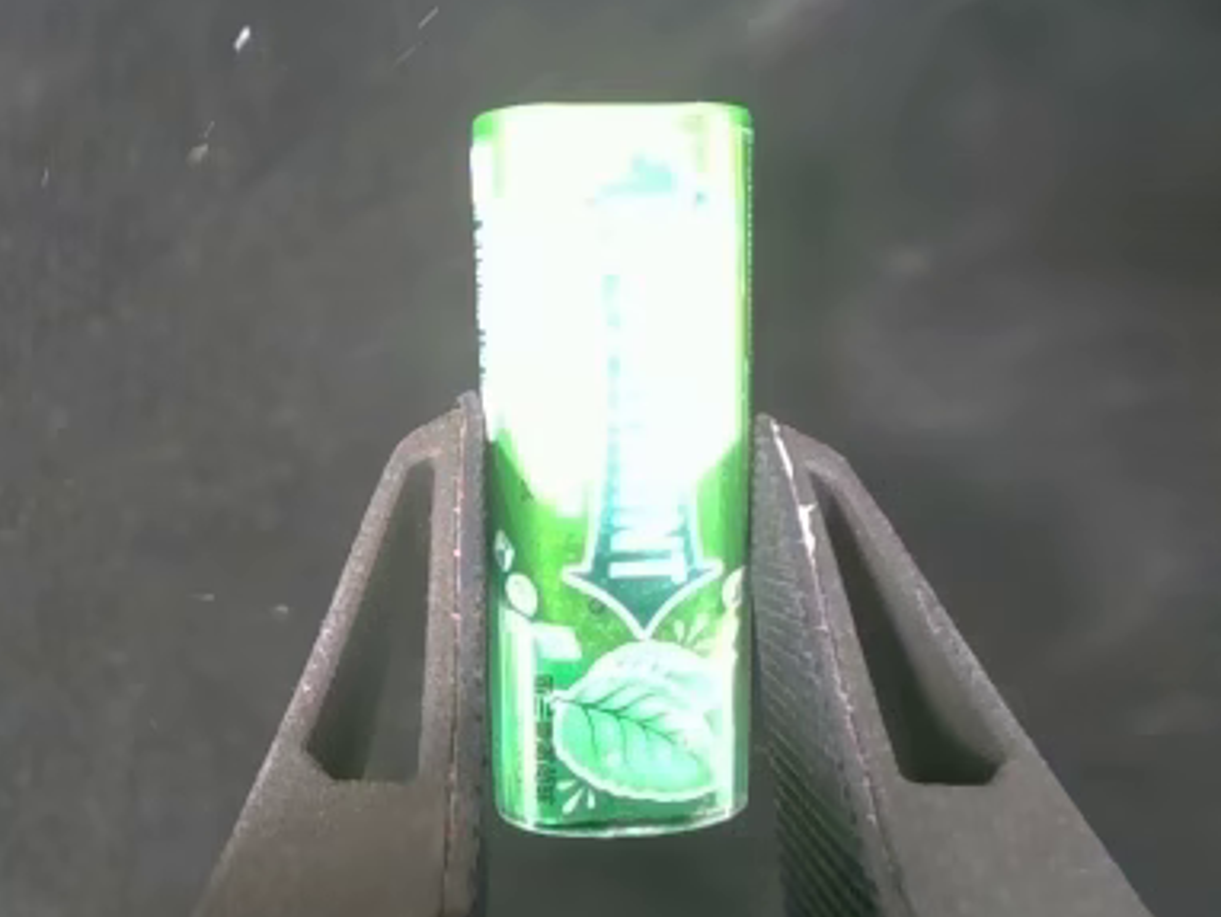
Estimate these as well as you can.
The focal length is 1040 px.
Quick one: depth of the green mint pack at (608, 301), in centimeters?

10.4

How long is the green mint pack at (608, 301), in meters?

0.076

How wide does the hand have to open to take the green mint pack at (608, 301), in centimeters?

2.7

